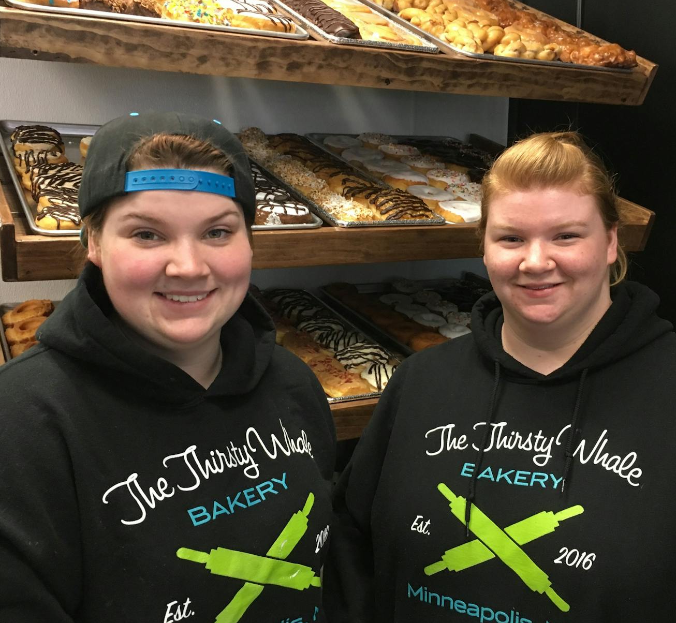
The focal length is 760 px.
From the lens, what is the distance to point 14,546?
3.47ft

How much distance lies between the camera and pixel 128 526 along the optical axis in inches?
46.5

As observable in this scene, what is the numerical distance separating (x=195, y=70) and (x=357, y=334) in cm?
116

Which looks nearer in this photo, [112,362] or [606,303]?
[112,362]

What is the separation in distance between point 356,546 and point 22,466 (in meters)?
0.87

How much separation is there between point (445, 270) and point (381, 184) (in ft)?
3.01

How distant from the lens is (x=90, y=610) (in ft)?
3.83

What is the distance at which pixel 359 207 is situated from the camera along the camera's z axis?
91.0 inches

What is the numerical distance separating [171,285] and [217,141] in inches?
10.0

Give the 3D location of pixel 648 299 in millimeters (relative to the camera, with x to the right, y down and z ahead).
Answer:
(657, -26, 1608)

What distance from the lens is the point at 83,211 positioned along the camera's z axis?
123 centimetres

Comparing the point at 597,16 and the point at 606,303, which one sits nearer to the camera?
the point at 606,303

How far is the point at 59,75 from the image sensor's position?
8.33ft

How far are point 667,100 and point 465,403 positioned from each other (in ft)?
5.81

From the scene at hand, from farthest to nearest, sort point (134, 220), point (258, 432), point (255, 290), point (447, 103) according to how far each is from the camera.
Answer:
point (447, 103) → point (255, 290) → point (258, 432) → point (134, 220)

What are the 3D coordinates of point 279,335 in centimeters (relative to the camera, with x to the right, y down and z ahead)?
(-20, 8, 261)

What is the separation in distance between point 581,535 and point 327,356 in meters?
1.21

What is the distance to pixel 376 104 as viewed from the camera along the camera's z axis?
10.3 ft

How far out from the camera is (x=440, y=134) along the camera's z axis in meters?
3.34

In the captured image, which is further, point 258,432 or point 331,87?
point 331,87

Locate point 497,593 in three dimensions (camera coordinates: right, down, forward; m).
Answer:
(0.32, 0.56, 1.50)

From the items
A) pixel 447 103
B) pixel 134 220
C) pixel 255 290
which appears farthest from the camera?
pixel 447 103

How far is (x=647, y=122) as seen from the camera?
2.87 metres
